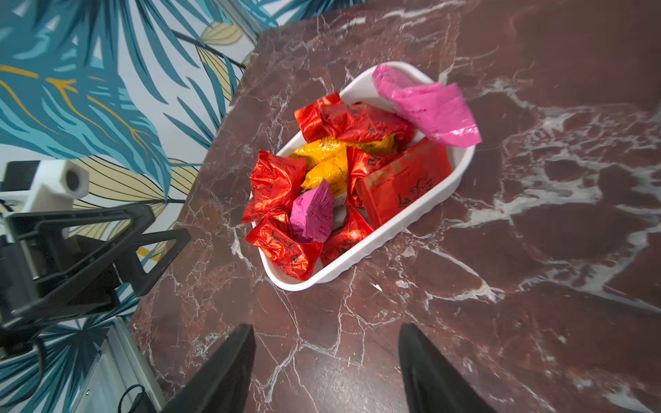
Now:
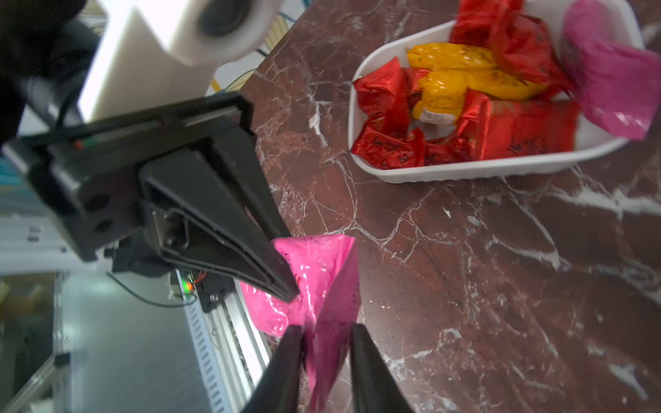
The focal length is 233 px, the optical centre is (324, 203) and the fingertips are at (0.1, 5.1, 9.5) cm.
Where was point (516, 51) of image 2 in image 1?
[345, 130]
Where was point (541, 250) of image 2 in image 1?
[471, 287]
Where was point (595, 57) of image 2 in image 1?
[405, 102]
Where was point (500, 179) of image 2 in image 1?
[404, 232]
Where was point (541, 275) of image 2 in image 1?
[487, 315]
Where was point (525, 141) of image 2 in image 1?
[410, 191]
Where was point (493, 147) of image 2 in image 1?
[386, 211]
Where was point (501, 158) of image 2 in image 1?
[396, 215]
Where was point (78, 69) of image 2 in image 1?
out of view
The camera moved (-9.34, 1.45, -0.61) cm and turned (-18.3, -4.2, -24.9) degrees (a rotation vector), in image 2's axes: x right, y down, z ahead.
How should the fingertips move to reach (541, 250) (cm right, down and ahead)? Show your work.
In image 1: (471, 287)
Lens distortion: small
Corrected for the turn = (471, 287) rotated by (18.3, 4.2, 24.9) degrees = (448, 266)
Parallax in x = 448 − 541 = -93 px
Pixels from centre = 448 − 324 = 124 px
Depth = (focal length × move right − pixels from centre × move ahead) / parallax = (233 × (-9.34) − 124 × (-0.61)) / (-93) = (-2176.22 − (-75.64)) / (-93) = -2100.58 / (-93) = 22.6 cm
Right of the camera ≈ 21.2 cm
Down from the camera ≈ 4.3 cm
Offset = (right, down, depth) − fingertips = (21.2, 4.3, 22.6) − (0.1, 5.1, 9.5) = (21.1, -0.8, 13.1) cm
Is that point where the fingertips would close? no
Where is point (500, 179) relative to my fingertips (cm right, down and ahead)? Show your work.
In image 1: (404, 232)
Lens distortion: small
Corrected for the turn = (404, 232) rotated by (18.3, 4.2, 24.9) degrees = (418, 195)
Parallax in x = 418 − 500 = -82 px
Pixels from centre = 418 − 324 = 94 px
Depth = (focal length × move right − pixels from centre × move ahead) / parallax = (233 × (-9.34) − 94 × (-0.61)) / (-82) = (-2176.22 − (-57.34)) / (-82) = -2118.88 / (-82) = 25.8 cm
Right of the camera ≈ 19.5 cm
Down from the camera ≈ -2.5 cm
Offset = (right, down, depth) − fingertips = (19.5, -2.5, 25.8) − (0.1, 5.1, 9.5) = (19.4, -7.6, 16.3) cm
Is that point where the fingertips would close? no
